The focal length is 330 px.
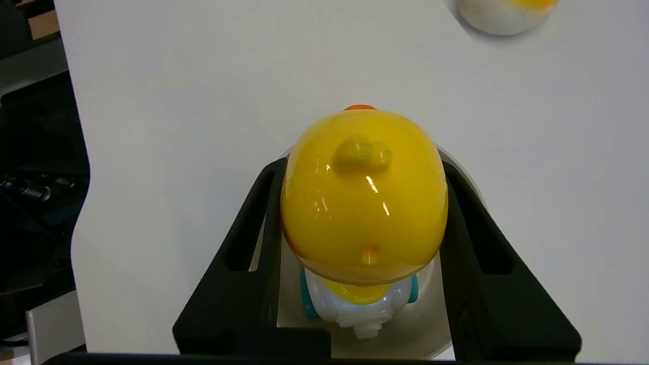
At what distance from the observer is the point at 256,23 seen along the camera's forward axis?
0.924ft

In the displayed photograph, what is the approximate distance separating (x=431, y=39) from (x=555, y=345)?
265 millimetres

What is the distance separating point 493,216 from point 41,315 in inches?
15.87

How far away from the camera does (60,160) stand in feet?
1.214

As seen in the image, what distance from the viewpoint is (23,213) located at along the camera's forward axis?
0.345 m

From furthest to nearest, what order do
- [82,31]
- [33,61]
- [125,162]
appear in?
[33,61] > [82,31] > [125,162]

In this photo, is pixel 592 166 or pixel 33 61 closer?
pixel 592 166

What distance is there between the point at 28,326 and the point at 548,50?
525mm

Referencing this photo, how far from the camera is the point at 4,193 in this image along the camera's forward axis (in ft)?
1.112

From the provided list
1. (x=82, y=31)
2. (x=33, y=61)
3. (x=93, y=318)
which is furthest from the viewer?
(x=33, y=61)

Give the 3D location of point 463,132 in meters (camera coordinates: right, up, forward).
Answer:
(0.104, 0.041, 0.251)

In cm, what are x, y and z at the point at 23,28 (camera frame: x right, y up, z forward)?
(-41.1, 21.4, 44.4)

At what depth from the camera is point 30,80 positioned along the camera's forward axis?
0.416 metres

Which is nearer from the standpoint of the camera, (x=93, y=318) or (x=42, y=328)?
(x=93, y=318)

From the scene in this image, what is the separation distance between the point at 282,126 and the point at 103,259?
0.151 m

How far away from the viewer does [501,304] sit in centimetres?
8.0

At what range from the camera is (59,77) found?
417 mm

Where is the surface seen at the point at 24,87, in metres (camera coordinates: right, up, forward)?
(-0.382, 0.125, 0.413)

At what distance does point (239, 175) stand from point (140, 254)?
0.083 meters

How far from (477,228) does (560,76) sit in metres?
0.241

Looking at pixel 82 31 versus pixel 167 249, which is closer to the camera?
pixel 167 249

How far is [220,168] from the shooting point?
0.239 metres

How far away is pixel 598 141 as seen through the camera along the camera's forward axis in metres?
0.250
